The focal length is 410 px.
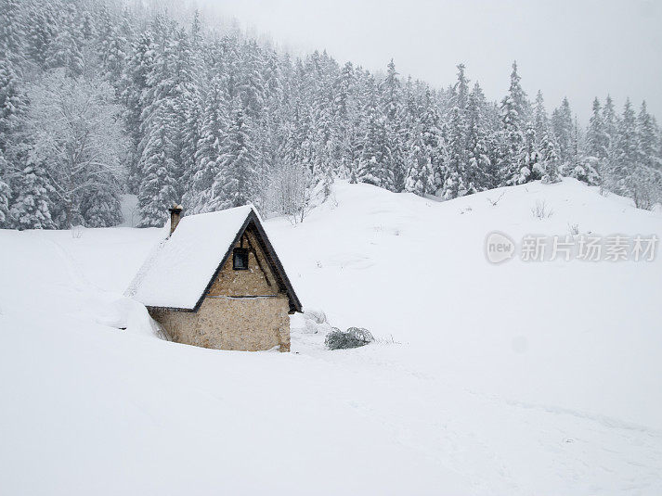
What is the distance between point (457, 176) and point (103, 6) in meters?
56.6

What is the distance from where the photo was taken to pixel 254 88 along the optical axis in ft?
187

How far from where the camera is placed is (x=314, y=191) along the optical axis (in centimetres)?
4419

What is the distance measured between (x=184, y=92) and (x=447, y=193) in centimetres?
3190

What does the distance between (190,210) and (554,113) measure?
62072 mm

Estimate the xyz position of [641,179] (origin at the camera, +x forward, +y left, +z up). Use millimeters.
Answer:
(44473, -33212, 7358)

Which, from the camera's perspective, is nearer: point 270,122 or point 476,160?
point 476,160

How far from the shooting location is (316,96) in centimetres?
6084

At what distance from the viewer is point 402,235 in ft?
97.5

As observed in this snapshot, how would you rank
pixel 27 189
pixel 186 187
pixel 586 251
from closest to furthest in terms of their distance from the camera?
pixel 586 251, pixel 27 189, pixel 186 187

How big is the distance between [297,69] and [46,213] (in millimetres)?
53159

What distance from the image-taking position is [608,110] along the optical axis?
67027mm

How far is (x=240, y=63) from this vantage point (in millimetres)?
60901

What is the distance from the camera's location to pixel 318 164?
172 feet

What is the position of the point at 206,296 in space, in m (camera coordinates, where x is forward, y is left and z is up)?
(13.17, 4.07, -1.58)

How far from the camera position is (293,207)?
133ft

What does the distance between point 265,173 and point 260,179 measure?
6218 millimetres

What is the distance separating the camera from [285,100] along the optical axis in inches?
2631

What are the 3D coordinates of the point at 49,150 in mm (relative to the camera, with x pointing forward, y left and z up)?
(35235, 24829, 8583)

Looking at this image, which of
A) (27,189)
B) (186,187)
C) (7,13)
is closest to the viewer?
(27,189)

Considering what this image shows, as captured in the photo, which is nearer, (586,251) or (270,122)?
(586,251)

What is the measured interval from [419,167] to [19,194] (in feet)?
134

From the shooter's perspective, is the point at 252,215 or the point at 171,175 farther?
the point at 171,175
